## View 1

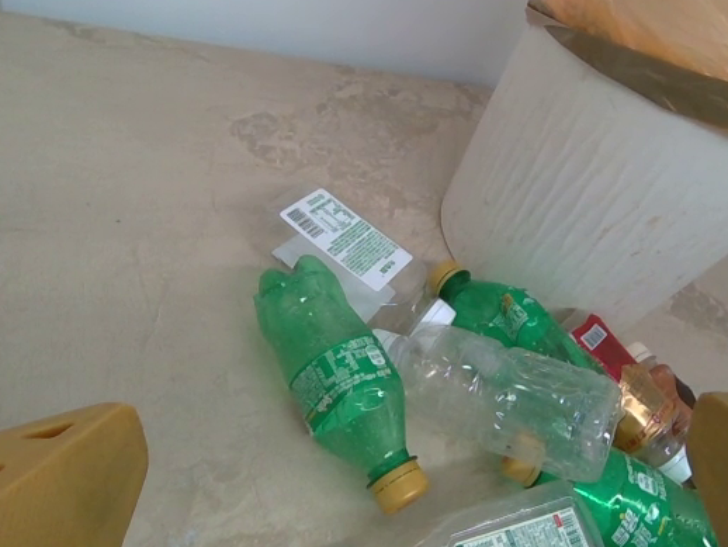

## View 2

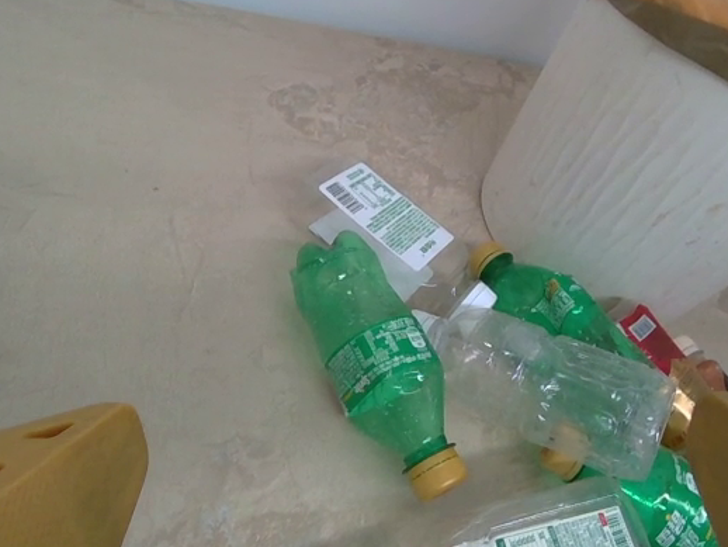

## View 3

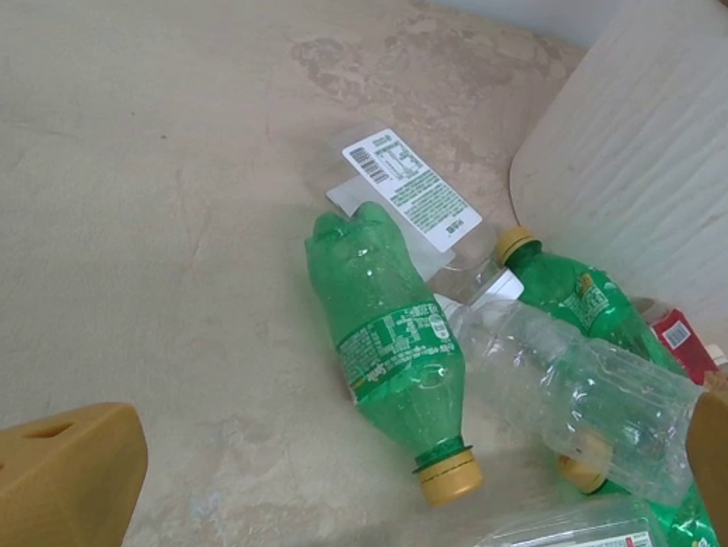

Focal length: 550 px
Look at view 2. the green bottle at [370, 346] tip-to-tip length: 15.5 cm
